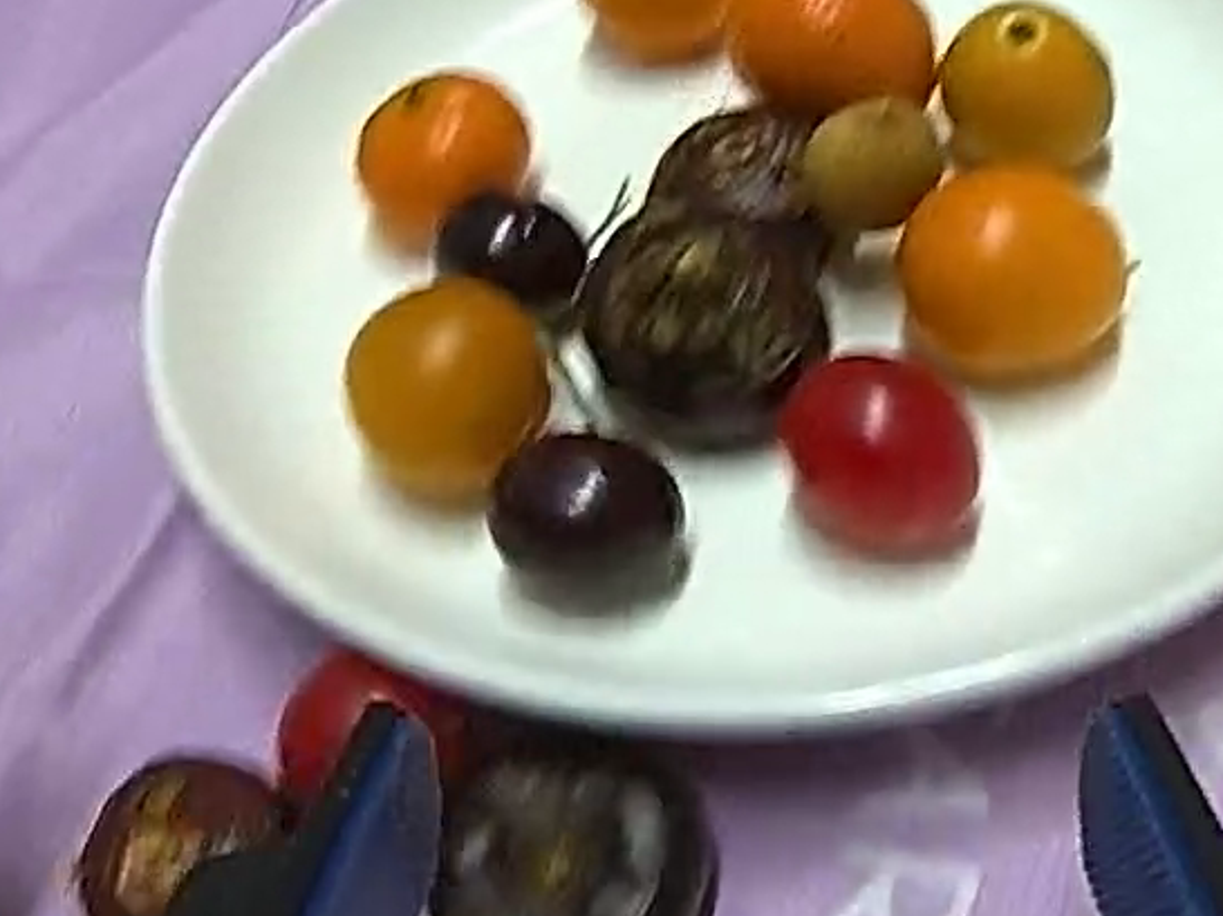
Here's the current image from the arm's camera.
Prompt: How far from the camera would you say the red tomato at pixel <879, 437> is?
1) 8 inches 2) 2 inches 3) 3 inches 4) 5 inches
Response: 1)

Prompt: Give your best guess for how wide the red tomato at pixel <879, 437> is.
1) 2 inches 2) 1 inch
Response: 2)

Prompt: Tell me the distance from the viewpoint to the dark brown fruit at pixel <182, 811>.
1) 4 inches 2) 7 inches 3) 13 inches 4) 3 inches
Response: 2)

